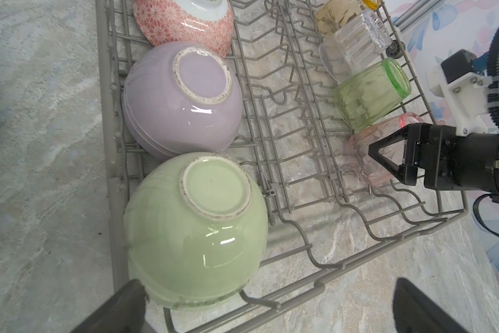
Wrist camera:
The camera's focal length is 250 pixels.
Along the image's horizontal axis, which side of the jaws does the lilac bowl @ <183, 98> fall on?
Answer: left
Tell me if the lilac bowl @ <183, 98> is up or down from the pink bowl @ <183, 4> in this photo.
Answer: down
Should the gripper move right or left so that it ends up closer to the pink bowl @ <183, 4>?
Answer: left
